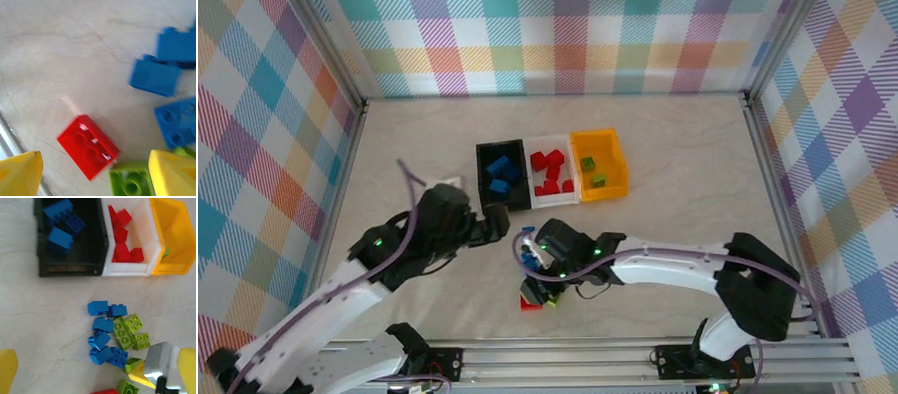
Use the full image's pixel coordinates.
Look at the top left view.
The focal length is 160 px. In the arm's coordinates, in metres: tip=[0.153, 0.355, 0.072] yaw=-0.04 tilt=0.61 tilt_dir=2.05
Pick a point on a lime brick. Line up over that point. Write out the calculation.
Lime brick: at (129, 181)
Where the gripper would land: (112, 143)
Error right in the picture ≈ 0.013 m
Error up in the picture ≈ -0.028 m
Picture right, in the arm's axes = (cos(yaw), sin(yaw)) = (cos(-0.04), sin(-0.04)) = (0.999, -0.040)
Picture up, in the arm's axes = (-sin(yaw), cos(yaw)) = (0.040, 0.999)
Move = error right × picture right + error up × picture up = 0.013 × (0.999, -0.040) + (-0.028) × (0.040, 0.999) = (0.012, -0.028) m
New position = tip + move = (0.153, 0.355) + (0.012, -0.028) = (0.165, 0.327) m
Distance to move = √(0.012² + (-0.028)²) = 0.030 m
Already lined up (within 0.02 m)? 0.030 ≥ 0.02, so no
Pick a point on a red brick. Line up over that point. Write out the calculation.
Red brick: at (88, 145)
Where the gripper would land: (112, 143)
Error right in the picture ≈ -0.020 m
Error up in the picture ≈ -0.002 m
Picture right, in the arm's axes = (cos(yaw), sin(yaw)) = (cos(-0.04), sin(-0.04)) = (0.999, -0.040)
Picture up, in the arm's axes = (-sin(yaw), cos(yaw)) = (0.040, 0.999)
Move = error right × picture right + error up × picture up = -0.020 × (0.999, -0.040) + (-0.002) × (0.040, 0.999) = (-0.020, -0.001) m
New position = tip + move = (0.153, 0.355) + (-0.020, -0.001) = (0.133, 0.354) m
Distance to move = √((-0.020)² + (-0.001)²) = 0.02002 m
Already lined up (within 0.02 m)? 0.02002 ≥ 0.02, so no
